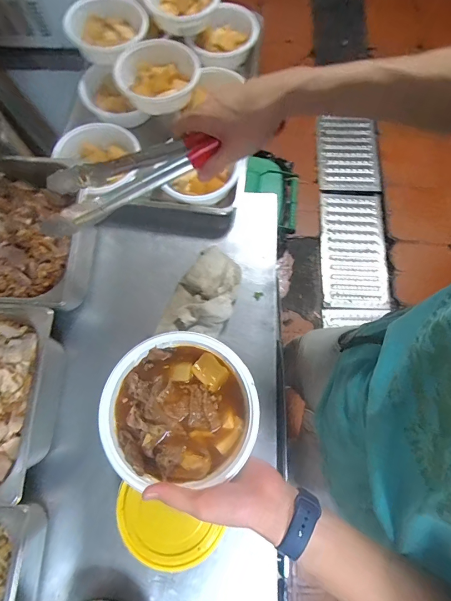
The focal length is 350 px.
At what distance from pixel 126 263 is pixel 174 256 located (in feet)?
0.310

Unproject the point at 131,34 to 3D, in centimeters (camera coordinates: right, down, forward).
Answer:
(-21.8, -61.4, 80.9)

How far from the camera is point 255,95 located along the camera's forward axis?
1.148 ft

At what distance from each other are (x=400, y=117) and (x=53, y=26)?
901 millimetres

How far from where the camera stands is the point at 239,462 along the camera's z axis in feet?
1.186

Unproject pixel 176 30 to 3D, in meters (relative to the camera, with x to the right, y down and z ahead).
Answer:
(-0.114, -0.626, 0.813)

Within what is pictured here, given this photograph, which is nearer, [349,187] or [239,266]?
[239,266]

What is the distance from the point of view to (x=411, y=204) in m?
1.653

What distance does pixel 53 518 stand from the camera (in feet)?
1.931

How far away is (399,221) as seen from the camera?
1656 millimetres

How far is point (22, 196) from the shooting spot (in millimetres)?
634

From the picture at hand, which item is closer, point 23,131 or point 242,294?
point 242,294

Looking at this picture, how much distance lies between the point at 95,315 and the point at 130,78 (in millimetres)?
516

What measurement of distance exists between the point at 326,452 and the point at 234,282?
32.9 centimetres

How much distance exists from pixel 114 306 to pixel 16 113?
0.734 metres

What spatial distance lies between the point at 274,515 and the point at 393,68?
0.442 meters

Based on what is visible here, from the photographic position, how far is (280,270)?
1.542 m

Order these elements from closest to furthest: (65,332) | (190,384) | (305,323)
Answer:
(190,384) < (65,332) < (305,323)

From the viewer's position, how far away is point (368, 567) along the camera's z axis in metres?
0.323

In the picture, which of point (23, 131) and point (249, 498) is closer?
point (249, 498)

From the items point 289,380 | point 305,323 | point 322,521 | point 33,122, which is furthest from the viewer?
point 305,323

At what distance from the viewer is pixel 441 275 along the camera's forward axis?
5.086ft

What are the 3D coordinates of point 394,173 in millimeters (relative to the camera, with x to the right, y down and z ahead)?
(809, -611, 1680)
